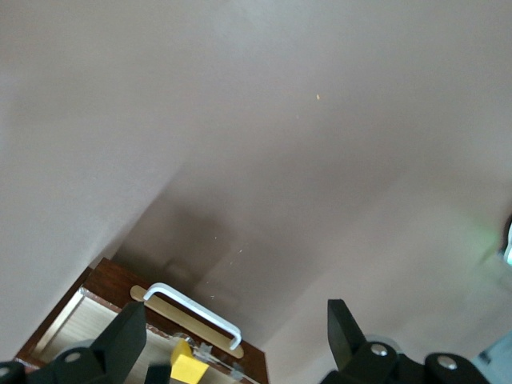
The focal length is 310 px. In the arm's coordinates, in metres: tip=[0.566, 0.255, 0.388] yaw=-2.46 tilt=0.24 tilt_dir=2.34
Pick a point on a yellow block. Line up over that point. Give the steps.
Yellow block: at (187, 370)
Spot straight below the gripper: (244, 149)
Gap right in the image: about -0.091 m
Gap up in the image: about -0.303 m
Image right, in the arm's axes = (cos(yaw), sin(yaw)) = (cos(-2.46), sin(-2.46)) = (-0.777, -0.630)
Image up, in the arm's axes = (-sin(yaw), cos(yaw)) = (0.630, -0.777)
Move = gap right * image right + gap up * image up = -0.091 * (-0.777, -0.630) + (-0.303) * (0.630, -0.777) = (-0.120, 0.293) m
Goal = tip + move = (0.566, 0.255) + (-0.120, 0.293) = (0.446, 0.548) m
Distance to move = sqrt((-0.120)^2 + 0.293^2) = 0.317 m
Lined up already (within 0.02 m)? 0.317 >= 0.02, so no
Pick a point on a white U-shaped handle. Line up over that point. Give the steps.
White U-shaped handle: at (158, 287)
Spot straight below the gripper: (244, 149)
Gap right in the image: about -0.126 m
Gap up in the image: about -0.170 m
Image right, in the arm's axes = (cos(yaw), sin(yaw)) = (cos(-2.46), sin(-2.46)) = (-0.777, -0.630)
Image up, in the arm's axes = (-sin(yaw), cos(yaw)) = (0.630, -0.777)
Move = gap right * image right + gap up * image up = -0.126 * (-0.777, -0.630) + (-0.170) * (0.630, -0.777) = (-0.009, 0.211) m
Goal = tip + move = (0.566, 0.255) + (-0.009, 0.211) = (0.557, 0.466) m
Distance to move = sqrt((-0.009)^2 + 0.211^2) = 0.211 m
Lined up already (within 0.02 m)? 0.211 >= 0.02, so no
